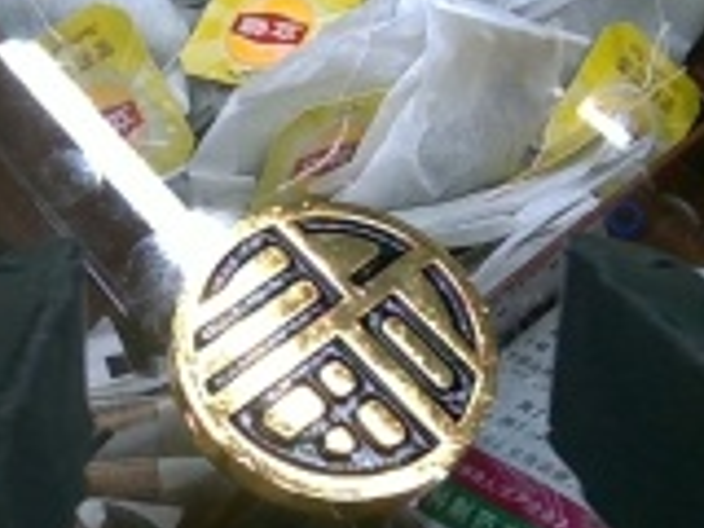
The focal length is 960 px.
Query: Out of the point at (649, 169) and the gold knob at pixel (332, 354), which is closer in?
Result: gold knob at pixel (332, 354)
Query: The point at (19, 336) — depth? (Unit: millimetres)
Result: 77
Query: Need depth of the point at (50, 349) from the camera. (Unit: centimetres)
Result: 7.9
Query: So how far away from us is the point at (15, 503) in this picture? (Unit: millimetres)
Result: 70
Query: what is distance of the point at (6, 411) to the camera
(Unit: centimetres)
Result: 6.8
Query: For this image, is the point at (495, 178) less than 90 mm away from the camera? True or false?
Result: False.
